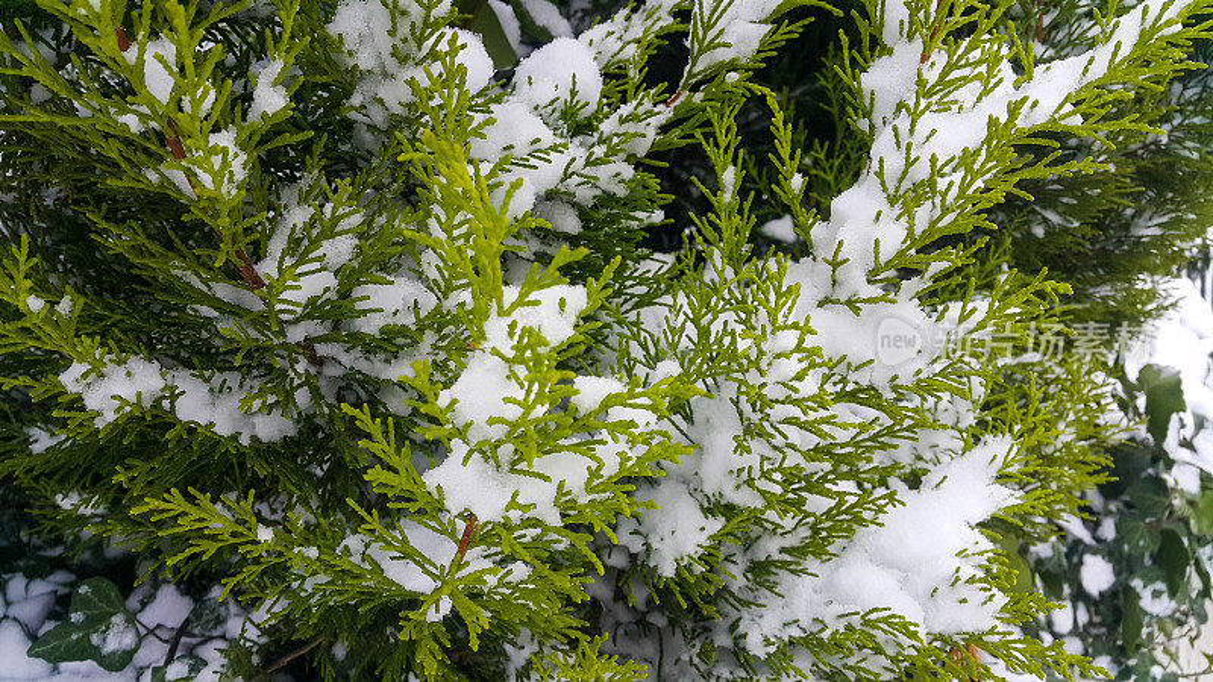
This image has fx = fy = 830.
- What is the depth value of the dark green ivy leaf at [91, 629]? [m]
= 0.499
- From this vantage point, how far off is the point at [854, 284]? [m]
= 0.407
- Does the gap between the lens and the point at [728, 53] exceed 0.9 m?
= No
